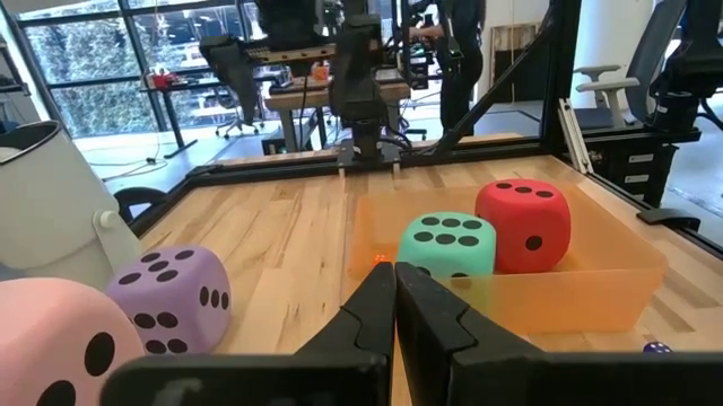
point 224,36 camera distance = 0.356 m
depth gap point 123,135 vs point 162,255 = 4.211 m
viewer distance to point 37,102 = 4.169 m
